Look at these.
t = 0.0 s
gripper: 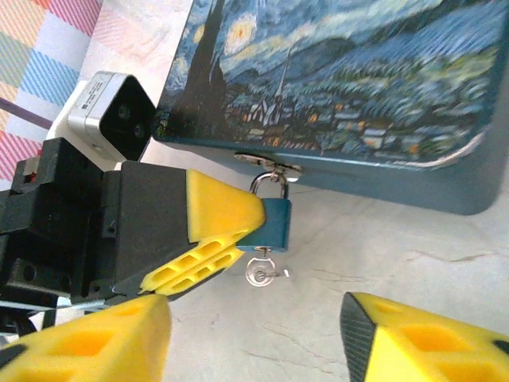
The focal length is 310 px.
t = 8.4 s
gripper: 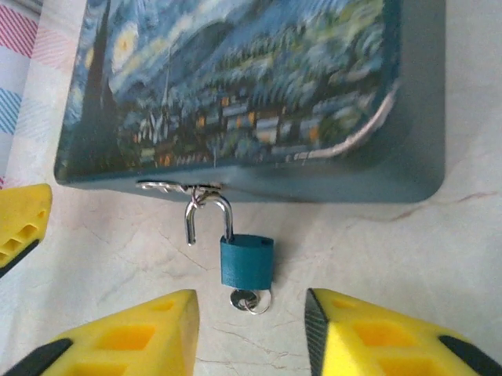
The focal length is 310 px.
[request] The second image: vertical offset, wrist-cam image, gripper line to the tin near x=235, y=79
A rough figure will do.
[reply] Estimate: 6 centimeters up.
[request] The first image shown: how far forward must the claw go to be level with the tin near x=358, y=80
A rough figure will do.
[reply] Looks like 4 centimeters.
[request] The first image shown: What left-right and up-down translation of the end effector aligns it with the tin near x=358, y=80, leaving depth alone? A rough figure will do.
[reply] Shift it 3 centimeters right and 6 centimeters up.
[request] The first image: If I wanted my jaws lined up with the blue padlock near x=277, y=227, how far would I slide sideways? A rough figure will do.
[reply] Best guess: 1 centimeter right.
